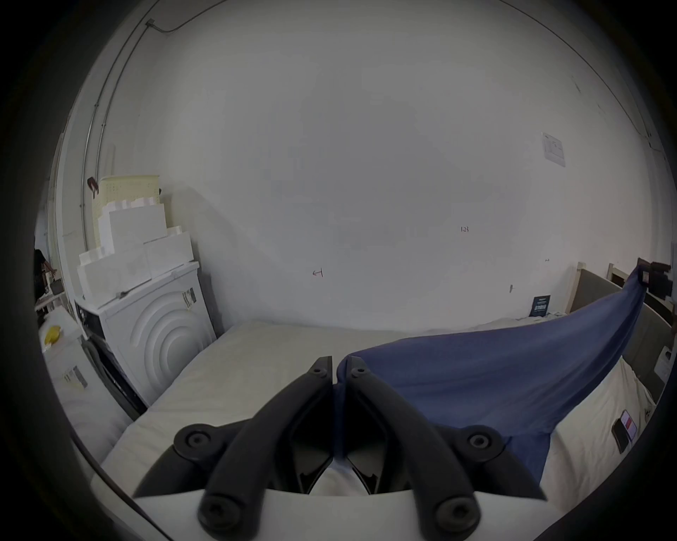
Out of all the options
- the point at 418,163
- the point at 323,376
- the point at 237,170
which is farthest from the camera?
the point at 237,170

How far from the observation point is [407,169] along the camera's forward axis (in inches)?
27.48

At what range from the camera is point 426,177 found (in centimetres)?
69.7

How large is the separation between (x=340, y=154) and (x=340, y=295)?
0.606m

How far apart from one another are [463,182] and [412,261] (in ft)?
1.355

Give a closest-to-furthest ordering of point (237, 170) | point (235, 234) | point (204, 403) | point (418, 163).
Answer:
1. point (204, 403)
2. point (418, 163)
3. point (237, 170)
4. point (235, 234)

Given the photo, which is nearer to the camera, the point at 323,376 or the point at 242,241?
the point at 323,376

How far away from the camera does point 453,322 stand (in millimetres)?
868

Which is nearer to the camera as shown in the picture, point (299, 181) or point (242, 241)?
point (299, 181)

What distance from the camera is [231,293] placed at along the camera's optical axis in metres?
0.978

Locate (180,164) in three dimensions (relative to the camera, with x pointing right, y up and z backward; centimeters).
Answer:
(-89.4, 60.3, -78.4)

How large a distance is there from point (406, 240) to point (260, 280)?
0.695 meters

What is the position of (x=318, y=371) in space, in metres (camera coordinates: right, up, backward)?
(-0.010, -0.050, -0.091)

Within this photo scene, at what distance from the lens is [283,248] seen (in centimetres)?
86.5

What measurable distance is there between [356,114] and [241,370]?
107.5cm

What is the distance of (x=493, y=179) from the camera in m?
0.647

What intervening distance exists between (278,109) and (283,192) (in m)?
0.397

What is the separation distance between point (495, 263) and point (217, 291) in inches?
57.14

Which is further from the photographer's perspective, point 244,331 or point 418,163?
point 244,331

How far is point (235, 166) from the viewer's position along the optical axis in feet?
2.518

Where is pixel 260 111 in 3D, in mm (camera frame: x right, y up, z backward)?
(-357, 725, -671)

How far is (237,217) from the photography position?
0.846 m

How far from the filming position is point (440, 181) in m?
0.694
